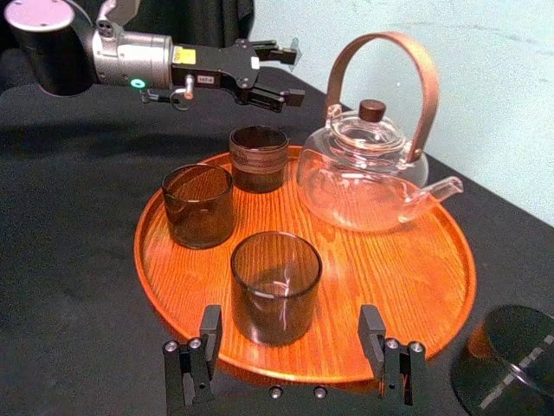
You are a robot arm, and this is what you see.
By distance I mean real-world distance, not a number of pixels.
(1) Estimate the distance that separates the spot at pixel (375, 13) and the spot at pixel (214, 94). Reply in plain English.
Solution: Roughly 33.5 cm in a straight line.
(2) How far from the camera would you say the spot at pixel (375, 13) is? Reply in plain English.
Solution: Approximately 57.5 cm.
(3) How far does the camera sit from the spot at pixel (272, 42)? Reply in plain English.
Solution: 43.2 cm or so.
